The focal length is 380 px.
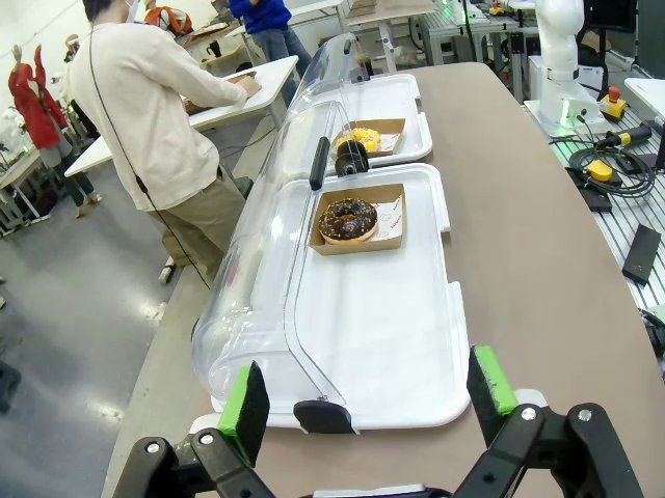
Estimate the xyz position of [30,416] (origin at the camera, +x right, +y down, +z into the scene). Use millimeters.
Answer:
(-1796, 970, 1578)

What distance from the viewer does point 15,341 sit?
6.784 ft

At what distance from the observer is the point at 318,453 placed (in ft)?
1.224

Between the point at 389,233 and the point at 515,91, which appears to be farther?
the point at 515,91

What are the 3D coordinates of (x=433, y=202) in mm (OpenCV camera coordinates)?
(160, -81, 573)

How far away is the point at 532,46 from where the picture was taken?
2114 mm

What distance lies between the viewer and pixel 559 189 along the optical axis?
1.806 ft

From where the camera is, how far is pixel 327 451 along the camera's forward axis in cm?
37.3

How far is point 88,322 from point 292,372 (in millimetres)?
2273

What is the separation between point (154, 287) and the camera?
2055 millimetres

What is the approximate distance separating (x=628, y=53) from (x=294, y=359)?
15.019 feet

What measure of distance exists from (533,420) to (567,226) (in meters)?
0.518

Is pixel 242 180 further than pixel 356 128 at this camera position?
Yes

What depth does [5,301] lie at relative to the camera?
2492mm

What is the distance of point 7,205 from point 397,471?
492.7cm

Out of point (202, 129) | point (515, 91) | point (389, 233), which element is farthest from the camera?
point (515, 91)

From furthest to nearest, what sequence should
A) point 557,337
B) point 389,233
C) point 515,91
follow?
1. point 515,91
2. point 389,233
3. point 557,337

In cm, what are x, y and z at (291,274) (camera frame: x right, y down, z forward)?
(-3.3, 1.7, 31.1)

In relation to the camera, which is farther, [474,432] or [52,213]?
[52,213]

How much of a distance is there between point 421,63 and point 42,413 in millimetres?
3439

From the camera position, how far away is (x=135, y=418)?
1.452 metres

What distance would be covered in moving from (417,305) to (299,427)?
0.691 feet

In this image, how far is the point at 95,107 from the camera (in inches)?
32.10
